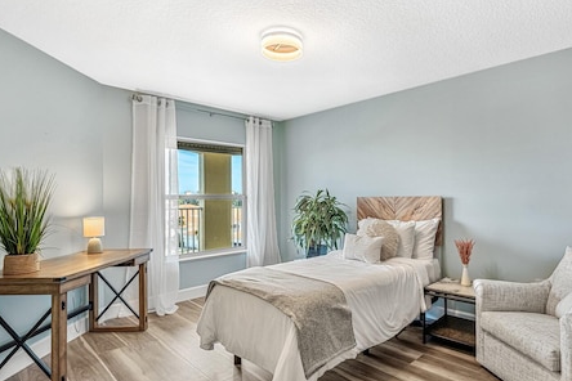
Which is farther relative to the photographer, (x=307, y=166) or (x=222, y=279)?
(x=307, y=166)

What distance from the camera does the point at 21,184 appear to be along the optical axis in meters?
2.69

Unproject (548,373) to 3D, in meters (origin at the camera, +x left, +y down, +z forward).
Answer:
(-1.53, 1.07, 1.84)

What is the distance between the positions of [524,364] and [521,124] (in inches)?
80.5

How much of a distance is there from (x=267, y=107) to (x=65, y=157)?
237cm

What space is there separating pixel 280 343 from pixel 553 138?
109 inches

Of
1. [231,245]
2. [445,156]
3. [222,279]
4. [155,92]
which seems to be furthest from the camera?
[231,245]

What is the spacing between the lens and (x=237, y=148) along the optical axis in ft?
16.8

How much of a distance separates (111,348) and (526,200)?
3889 millimetres

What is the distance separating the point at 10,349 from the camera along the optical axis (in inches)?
107

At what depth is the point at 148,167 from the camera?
160 inches

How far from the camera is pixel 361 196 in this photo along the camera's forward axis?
431 centimetres

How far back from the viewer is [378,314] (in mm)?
2572

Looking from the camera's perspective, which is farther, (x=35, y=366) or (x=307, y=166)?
(x=307, y=166)

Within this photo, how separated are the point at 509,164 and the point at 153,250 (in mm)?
3833

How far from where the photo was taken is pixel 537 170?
2.83 metres

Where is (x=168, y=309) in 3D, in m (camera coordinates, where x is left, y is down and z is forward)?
(1.32, 1.36, 3.98)

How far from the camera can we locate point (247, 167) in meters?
5.07

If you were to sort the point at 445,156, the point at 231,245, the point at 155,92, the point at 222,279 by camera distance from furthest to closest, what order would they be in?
1. the point at 231,245
2. the point at 155,92
3. the point at 445,156
4. the point at 222,279

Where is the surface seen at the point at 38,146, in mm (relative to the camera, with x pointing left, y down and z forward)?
(2020, -359, 3016)

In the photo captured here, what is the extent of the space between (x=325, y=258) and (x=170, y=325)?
5.75ft

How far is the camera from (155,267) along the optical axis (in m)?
4.04

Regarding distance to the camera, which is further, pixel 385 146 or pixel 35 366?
pixel 385 146
